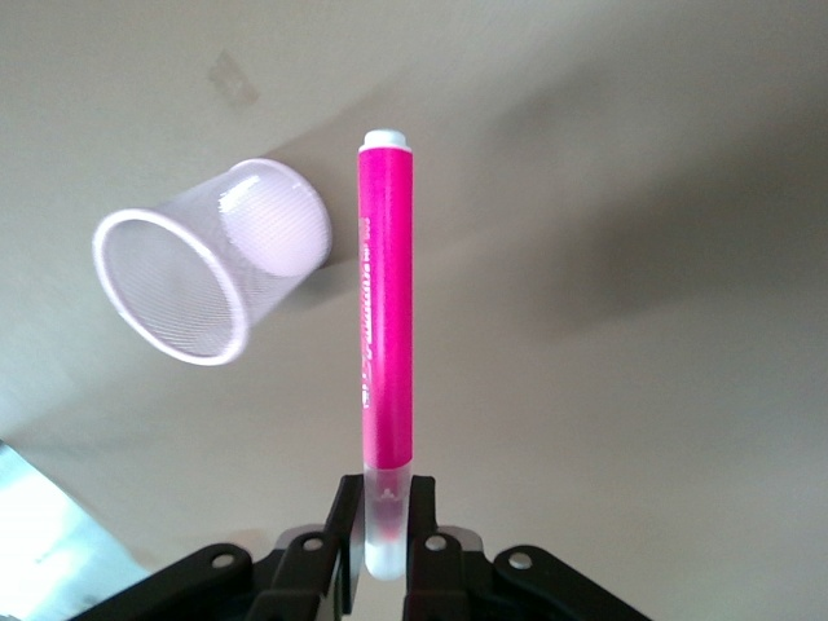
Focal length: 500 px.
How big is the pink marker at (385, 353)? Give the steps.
True size ≈ 13.0 cm
Edge pixels: (385, 130), (385, 578)
Size in pixels = 578 - 130 = 448 px
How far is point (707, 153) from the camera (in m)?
0.223
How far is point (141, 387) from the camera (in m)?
0.497
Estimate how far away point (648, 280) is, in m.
0.263
